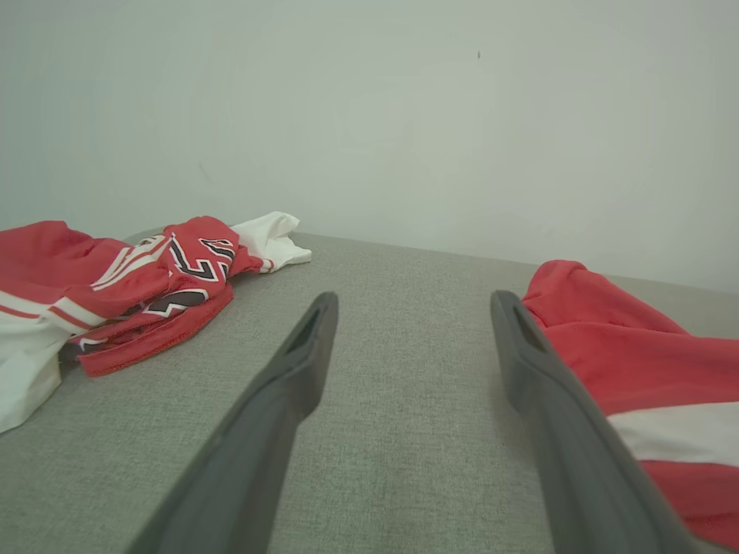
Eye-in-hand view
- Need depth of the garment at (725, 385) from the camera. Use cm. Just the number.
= 19.6
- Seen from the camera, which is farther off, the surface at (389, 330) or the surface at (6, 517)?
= surface at (389, 330)
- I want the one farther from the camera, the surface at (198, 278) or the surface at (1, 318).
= surface at (198, 278)
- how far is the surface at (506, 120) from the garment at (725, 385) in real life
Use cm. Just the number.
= 45.6
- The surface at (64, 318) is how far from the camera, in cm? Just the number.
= 23.1
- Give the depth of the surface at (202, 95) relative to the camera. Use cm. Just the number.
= 56.8
